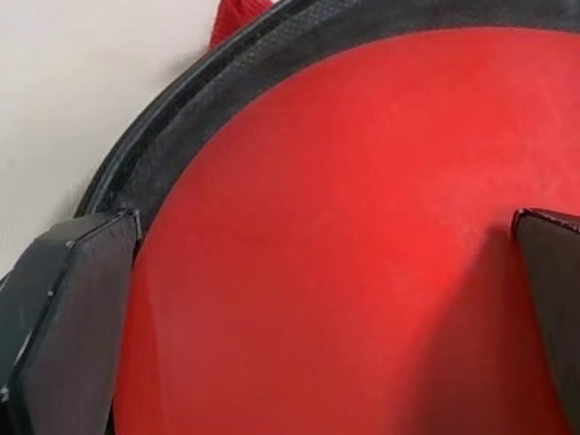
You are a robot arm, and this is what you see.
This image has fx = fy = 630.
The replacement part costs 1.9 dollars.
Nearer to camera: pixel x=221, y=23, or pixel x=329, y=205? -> Pixel x=329, y=205.
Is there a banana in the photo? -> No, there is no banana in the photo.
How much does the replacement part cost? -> The replacement part costs 1.9 dollars.
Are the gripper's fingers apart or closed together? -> Apart
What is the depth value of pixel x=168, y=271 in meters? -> About 0.105 m.
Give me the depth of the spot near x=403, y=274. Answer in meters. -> About 0.108 m.
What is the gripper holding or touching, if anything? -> It isn't clearly gripping anything, but its fingers are over or against a round red object with a black rim.
